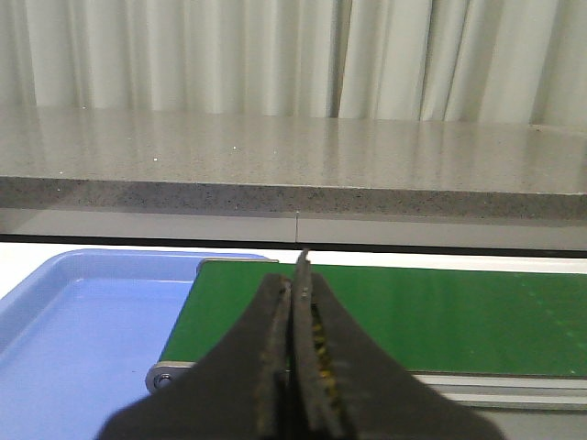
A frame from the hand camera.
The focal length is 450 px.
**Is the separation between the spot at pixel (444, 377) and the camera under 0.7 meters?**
yes

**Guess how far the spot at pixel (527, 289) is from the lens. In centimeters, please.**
Estimated at 41.2 centimeters.

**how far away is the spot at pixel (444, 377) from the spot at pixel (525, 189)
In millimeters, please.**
About 402 millimeters apart.

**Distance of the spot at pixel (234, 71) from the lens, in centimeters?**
It's about 118.1 centimeters away.

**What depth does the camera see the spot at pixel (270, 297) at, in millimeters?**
Its depth is about 102 millimeters.

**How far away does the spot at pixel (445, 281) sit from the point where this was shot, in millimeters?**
The camera is 422 millimeters from the spot at pixel (445, 281).

